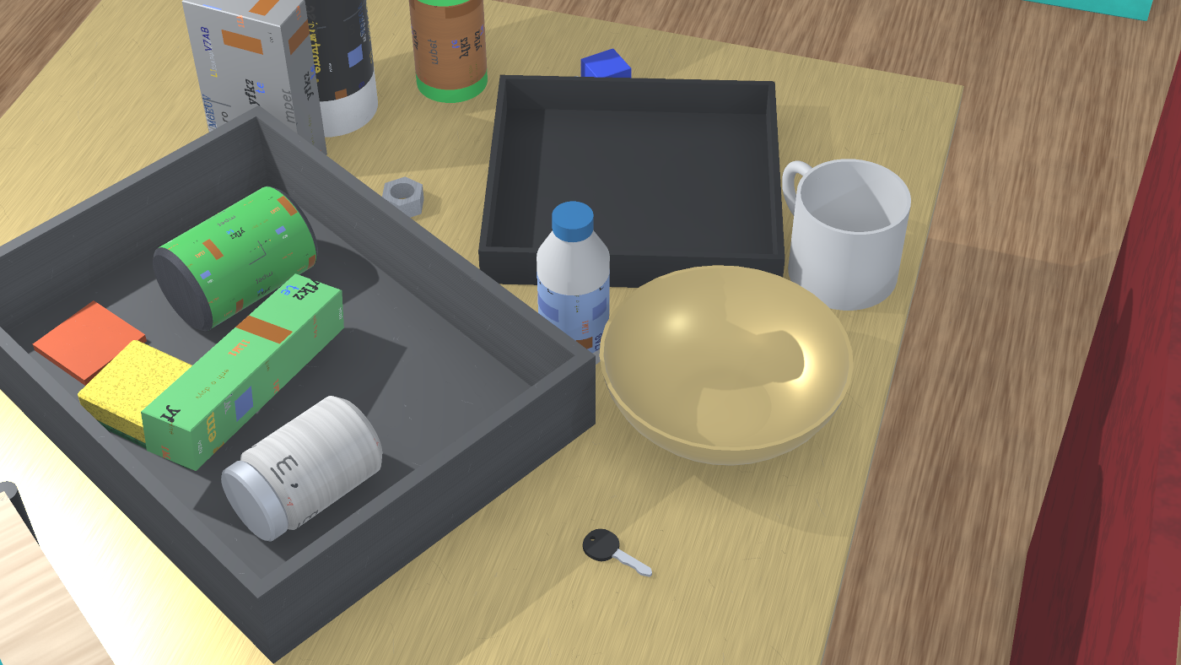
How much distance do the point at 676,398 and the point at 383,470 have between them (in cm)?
22.6

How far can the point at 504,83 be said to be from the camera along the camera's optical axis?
59.45 inches

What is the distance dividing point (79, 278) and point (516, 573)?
0.453m

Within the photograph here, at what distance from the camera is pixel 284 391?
4.271 feet

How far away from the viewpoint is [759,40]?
2703 mm

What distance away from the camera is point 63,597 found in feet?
3.224

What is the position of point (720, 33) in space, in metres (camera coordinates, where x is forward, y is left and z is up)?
(2.717, -0.207, 0.474)

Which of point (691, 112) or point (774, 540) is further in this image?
point (691, 112)

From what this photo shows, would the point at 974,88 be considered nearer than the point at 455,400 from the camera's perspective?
No

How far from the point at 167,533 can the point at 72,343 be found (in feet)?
0.773

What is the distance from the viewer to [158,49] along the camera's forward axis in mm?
1604

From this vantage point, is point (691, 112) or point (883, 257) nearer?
point (883, 257)

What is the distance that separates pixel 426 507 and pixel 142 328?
32.2cm

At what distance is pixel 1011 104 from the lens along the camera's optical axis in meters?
2.593

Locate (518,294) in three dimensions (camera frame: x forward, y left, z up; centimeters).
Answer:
(137.9, 5.8, 3.1)

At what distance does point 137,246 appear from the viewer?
139.9 cm

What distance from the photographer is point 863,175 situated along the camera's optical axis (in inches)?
54.06
